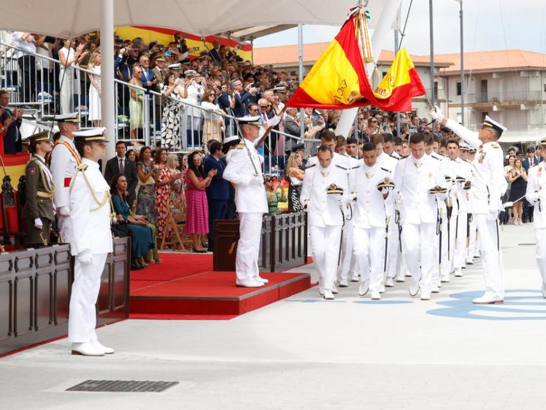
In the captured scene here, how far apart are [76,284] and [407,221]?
5.33 meters

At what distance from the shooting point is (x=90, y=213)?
9.58 metres

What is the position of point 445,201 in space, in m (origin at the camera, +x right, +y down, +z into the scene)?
(2.36, -0.04, 14.31)

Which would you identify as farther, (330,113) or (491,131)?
(330,113)

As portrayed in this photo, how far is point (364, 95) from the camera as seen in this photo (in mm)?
17939

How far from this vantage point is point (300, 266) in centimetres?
1823

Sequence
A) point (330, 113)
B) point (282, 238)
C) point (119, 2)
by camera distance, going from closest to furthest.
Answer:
point (282, 238) < point (119, 2) < point (330, 113)

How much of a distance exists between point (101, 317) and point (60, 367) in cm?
244

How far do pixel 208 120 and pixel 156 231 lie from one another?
324 cm

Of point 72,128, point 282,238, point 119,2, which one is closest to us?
point 72,128

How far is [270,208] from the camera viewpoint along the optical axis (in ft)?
67.5

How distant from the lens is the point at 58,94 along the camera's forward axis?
63.0 ft

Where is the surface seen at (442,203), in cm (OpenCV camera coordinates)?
(227, -3, 1399)

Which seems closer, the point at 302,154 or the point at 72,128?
the point at 72,128

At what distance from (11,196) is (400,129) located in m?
23.0

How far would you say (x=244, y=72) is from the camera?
1118 inches

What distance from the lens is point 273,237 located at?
53.6 ft

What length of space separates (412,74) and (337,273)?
5.21 m

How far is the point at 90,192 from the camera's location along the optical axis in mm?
9579

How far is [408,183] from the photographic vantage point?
44.9 feet

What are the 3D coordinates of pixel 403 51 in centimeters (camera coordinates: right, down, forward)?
(242, -285, 1935)

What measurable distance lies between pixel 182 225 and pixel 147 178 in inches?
84.4

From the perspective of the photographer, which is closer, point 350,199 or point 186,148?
point 350,199
